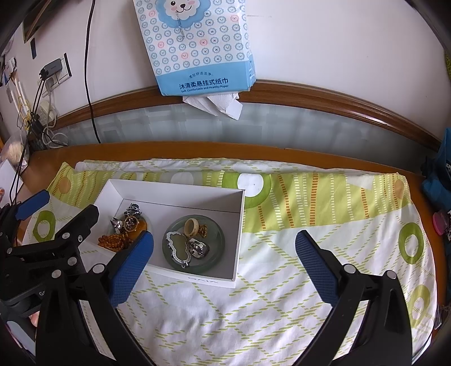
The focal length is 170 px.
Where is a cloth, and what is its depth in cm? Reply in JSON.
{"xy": [262, 322], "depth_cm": 12.6}
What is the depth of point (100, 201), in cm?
18.7
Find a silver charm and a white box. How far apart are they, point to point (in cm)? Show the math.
Silver charm: pixel (199, 249), depth ≈ 17.1 cm
White box: pixel (163, 202), depth ≈ 22.3 cm
Gap in the image plane ≈ 7.1 cm
Depth gap = 22.3 − 17.1 = 5.2 cm
Distance = √(gap in the image plane² + depth gap²) = √(7.1² + 5.2²) = 8.8 cm
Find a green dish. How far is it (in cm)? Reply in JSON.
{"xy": [215, 239], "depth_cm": 18.0}
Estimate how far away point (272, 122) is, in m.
0.34
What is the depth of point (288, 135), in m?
0.36
